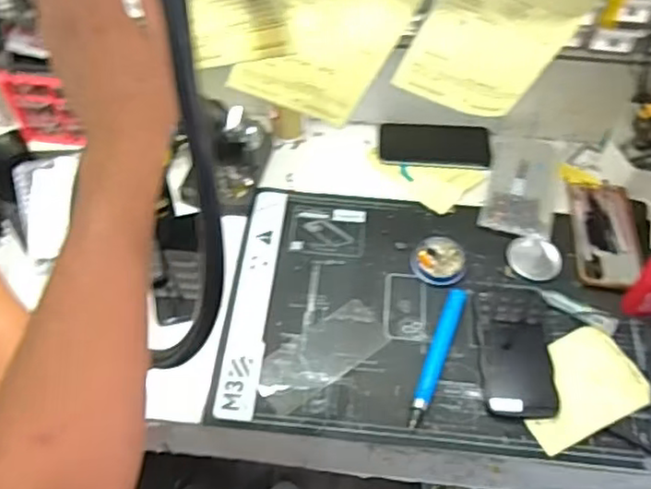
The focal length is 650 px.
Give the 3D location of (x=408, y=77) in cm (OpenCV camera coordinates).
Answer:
(6.5, -13.0, 50.5)

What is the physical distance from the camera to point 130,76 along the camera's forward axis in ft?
1.382

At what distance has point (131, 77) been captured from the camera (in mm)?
422

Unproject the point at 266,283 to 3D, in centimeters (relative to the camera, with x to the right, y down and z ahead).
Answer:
(-7.4, 4.9, 80.3)

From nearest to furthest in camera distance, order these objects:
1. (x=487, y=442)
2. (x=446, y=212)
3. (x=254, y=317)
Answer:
(x=487, y=442)
(x=254, y=317)
(x=446, y=212)

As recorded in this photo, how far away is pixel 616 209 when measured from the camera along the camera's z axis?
863 mm

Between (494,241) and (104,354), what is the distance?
0.580 meters

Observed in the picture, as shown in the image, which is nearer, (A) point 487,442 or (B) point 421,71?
(B) point 421,71

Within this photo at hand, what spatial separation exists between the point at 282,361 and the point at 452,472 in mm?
236

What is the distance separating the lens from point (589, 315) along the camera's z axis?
30.17 inches

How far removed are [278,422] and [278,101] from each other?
1.163ft

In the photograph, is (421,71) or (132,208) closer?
(132,208)

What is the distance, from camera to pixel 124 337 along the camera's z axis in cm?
39.5

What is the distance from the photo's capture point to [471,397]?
0.722 m

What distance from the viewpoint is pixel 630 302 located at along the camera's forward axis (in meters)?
0.764

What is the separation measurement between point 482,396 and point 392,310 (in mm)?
144

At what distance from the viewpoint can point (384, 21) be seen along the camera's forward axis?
1.570ft

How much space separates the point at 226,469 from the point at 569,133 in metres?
0.952

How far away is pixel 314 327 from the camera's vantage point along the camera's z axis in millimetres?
772

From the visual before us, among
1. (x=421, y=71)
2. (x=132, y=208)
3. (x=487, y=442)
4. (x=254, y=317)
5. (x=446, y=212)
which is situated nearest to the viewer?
(x=132, y=208)

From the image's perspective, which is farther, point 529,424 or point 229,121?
point 229,121

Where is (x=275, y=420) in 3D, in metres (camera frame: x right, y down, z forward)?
(-0.055, 0.192, 0.708)

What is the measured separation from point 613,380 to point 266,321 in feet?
1.312
